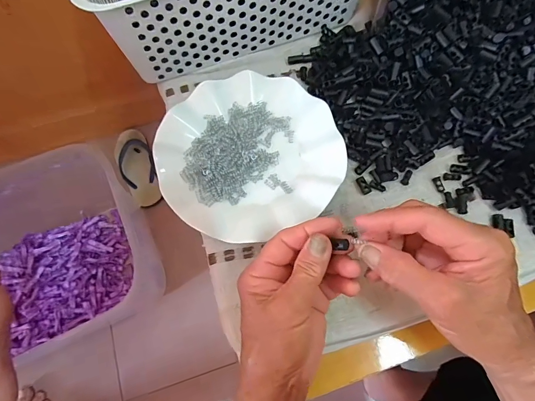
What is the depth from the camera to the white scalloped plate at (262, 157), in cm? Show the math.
Edges: (153, 157), (347, 157)
Actual span across the line of sight ~ 20.0 cm
Span in pixels = 347 - 153 = 194 px
Focal length ~ 310 px
Distance from the camera = focal length * actual span / span in pixels = 310 * 20.0 / 194 = 32.0 cm
